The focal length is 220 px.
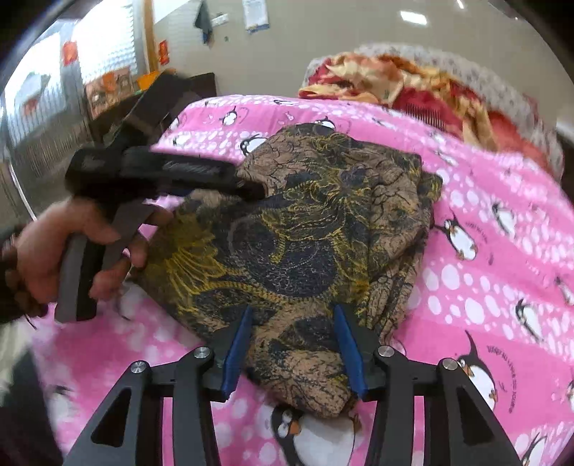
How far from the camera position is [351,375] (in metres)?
0.075

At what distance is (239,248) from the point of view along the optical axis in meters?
0.146

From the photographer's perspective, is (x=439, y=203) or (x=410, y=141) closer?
(x=439, y=203)

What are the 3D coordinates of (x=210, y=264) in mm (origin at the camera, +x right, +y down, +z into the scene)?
(-51, 7, 139)

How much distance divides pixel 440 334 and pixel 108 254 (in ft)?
0.808

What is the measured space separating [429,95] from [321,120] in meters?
0.554

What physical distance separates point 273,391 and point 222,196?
0.545ft

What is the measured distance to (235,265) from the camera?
137 mm

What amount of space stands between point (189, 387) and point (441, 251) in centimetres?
20.9

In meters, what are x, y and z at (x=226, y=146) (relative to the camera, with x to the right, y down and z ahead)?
(-0.104, -0.181, 0.332)

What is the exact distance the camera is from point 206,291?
4.99 inches

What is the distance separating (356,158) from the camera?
220mm

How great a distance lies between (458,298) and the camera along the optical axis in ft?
0.442

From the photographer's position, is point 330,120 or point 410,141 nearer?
point 410,141

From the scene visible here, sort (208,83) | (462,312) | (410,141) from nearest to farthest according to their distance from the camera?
(462,312) → (410,141) → (208,83)

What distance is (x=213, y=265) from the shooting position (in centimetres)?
13.8

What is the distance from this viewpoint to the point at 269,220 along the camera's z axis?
0.164 metres

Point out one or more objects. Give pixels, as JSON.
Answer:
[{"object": "pink penguin-print blanket", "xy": [483, 272]}]
